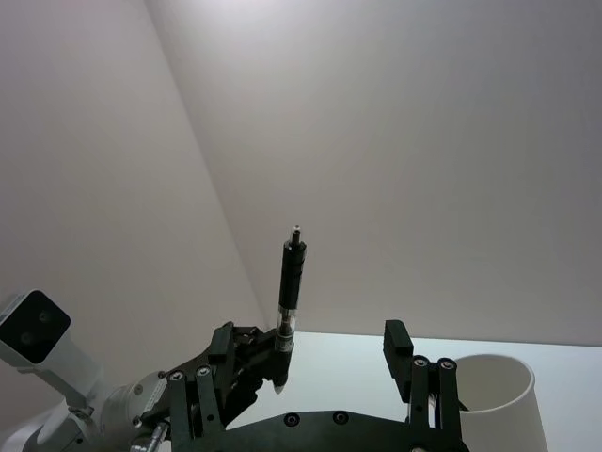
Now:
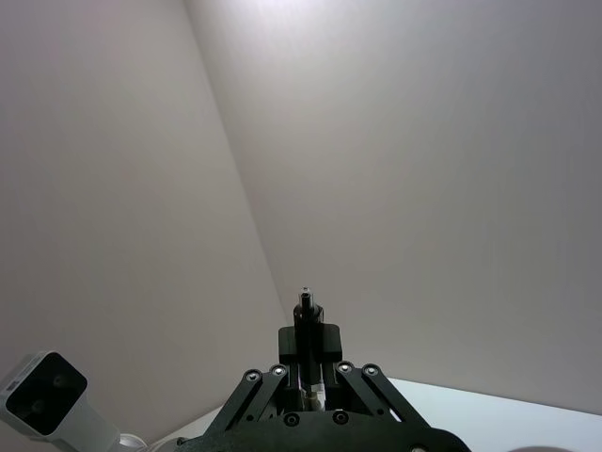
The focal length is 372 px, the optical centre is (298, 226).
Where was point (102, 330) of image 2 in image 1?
[68, 302]
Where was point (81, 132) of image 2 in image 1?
[32, 101]
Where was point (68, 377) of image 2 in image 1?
[52, 314]
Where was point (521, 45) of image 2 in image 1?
[459, 15]
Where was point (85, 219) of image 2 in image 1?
[42, 191]
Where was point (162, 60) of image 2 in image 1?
[115, 28]
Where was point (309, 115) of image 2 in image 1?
[268, 85]
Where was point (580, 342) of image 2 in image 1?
[511, 280]
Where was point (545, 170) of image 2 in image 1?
[481, 129]
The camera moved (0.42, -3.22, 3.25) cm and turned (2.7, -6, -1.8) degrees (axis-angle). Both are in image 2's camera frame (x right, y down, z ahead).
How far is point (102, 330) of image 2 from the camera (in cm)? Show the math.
Match in image 1: (68, 302)
Lens distortion: small
Corrected for the turn = (68, 302) rotated by (-2.7, 6, 1.8) degrees = (114, 309)
Shift in y = 309 - 330 = -21 px
Pixels from centre = 309 - 226 = 83 px
Depth = (focal length * move down - pixels from centre * move ahead) / shift = (372 * (-3.22) - 83 * 3.25) / (-21) = (-1197.84 - 269.75) / (-21) = -1467.59 / (-21) = 69.9 cm
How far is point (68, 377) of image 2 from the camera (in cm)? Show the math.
Match in image 1: (52, 314)
Lens distortion: small
Corrected for the turn = (52, 314) rotated by (-2.7, 6, 1.8) degrees = (99, 320)
Shift in y = 320 - 377 = -57 px
Pixels from centre = 320 - 226 = 94 px
Depth = (focal length * move down - pixels from centre * move ahead) / shift = (372 * (-3.22) - 94 * 3.25) / (-57) = (-1197.84 - 305.5) / (-57) = -1503.34 / (-57) = 26.4 cm
